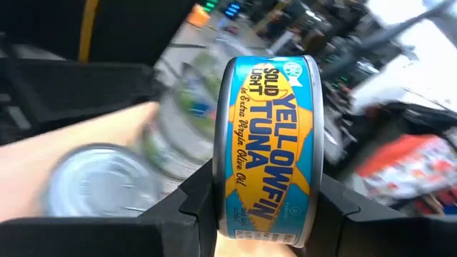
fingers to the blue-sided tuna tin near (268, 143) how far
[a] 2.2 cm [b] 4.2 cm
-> [b] 4.2 cm
